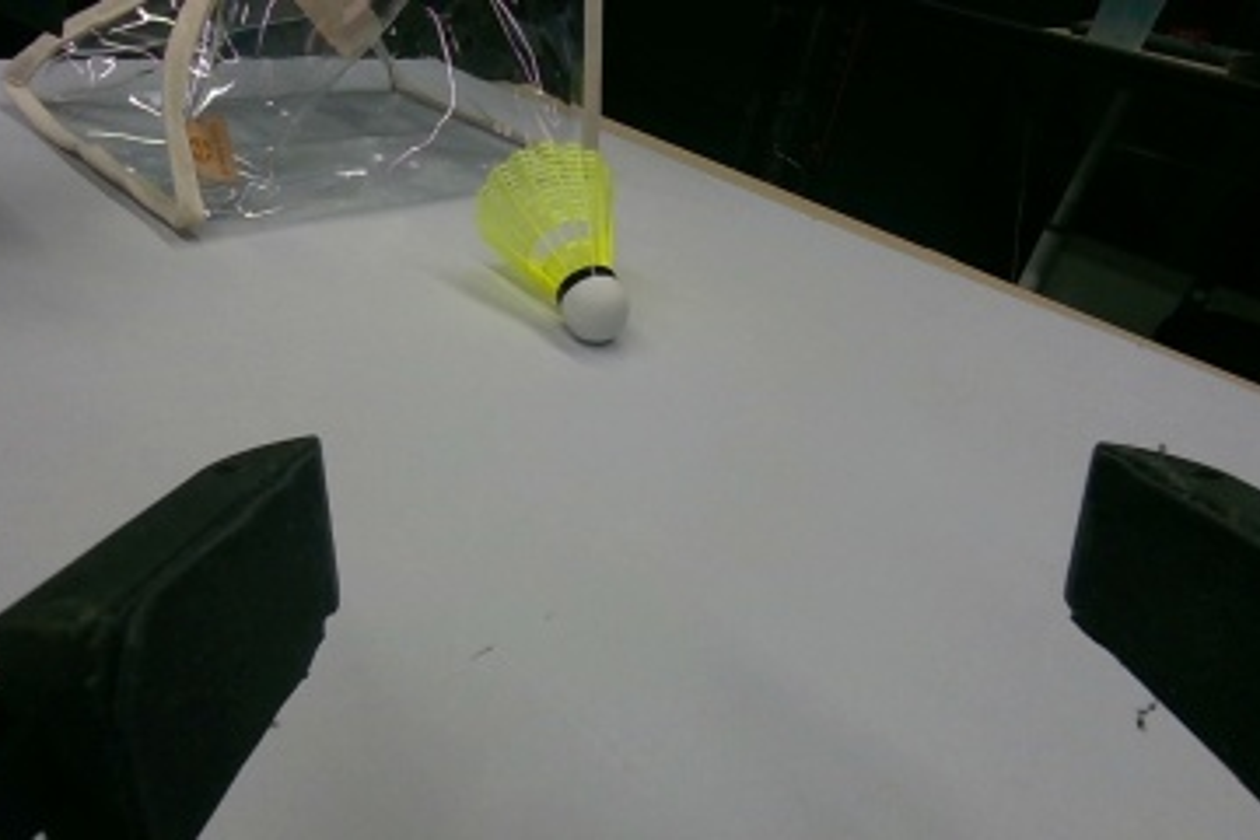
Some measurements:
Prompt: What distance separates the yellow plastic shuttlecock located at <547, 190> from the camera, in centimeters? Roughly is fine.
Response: I'd estimate 32 cm.

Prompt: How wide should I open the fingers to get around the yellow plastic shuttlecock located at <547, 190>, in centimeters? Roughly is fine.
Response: roughly 5 cm

